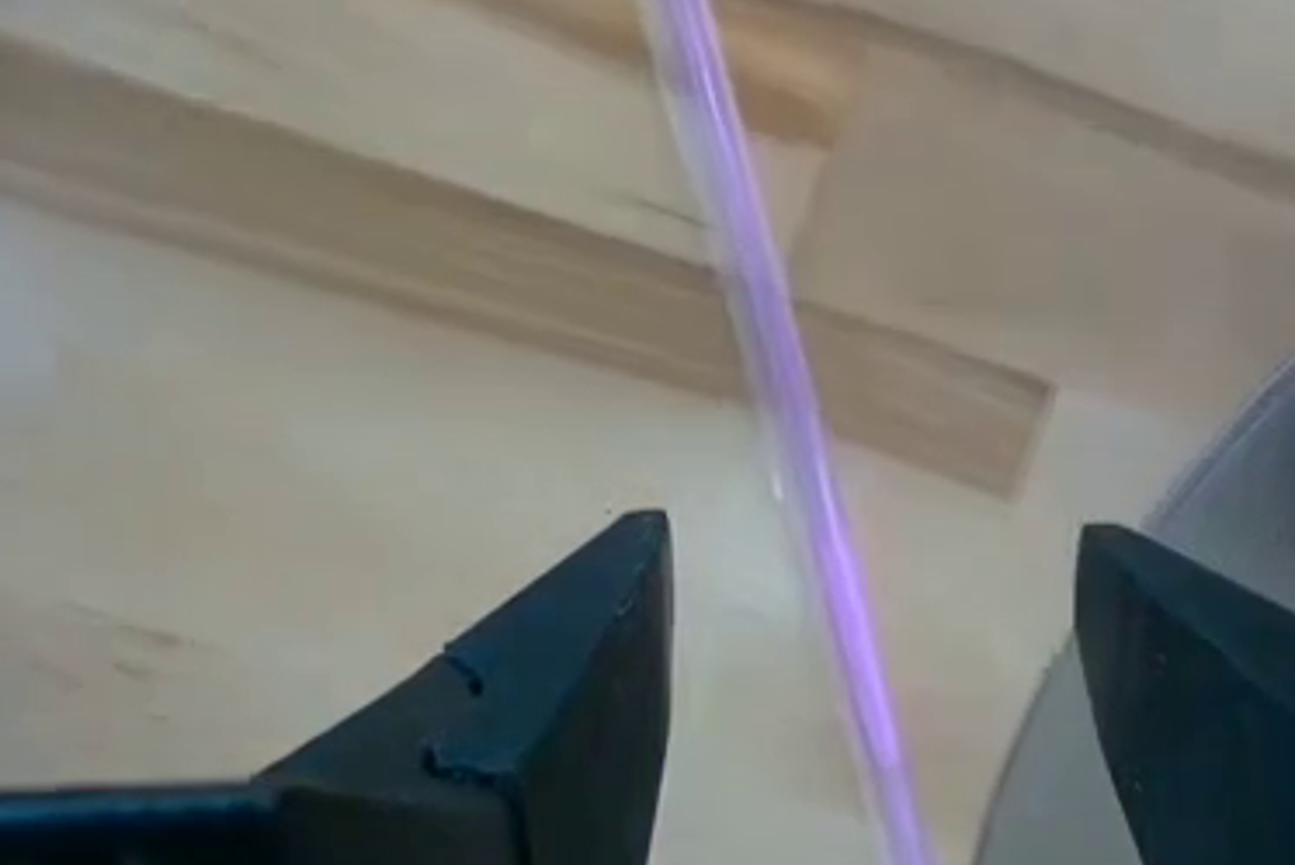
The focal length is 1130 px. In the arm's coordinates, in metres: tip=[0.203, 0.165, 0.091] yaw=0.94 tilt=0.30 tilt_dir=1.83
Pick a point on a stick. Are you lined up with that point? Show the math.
Stick: pixel (755, 293)
Where the gripper would land: (758, 427)
Error right in the picture: about 0.000 m
Error up in the picture: about 0.022 m
Picture right, in the arm's axes = (cos(yaw), sin(yaw)) = (cos(0.94), sin(0.94)) = (0.590, 0.808)
Picture up, in the arm's axes = (-sin(yaw), cos(yaw)) = (-0.808, 0.590)
Move = error right * picture right + error up * picture up = 0.000 * (0.590, 0.808) + 0.022 * (-0.808, 0.590) = (-0.018, 0.013) m
Target = tip + move = (0.203, 0.165) + (-0.018, 0.013) = (0.185, 0.178) m
Distance to move = sqrt((-0.018)^2 + 0.013^2) = 0.022 m
Lined up (within 0.02 m)? 0.022 >= 0.02, so no
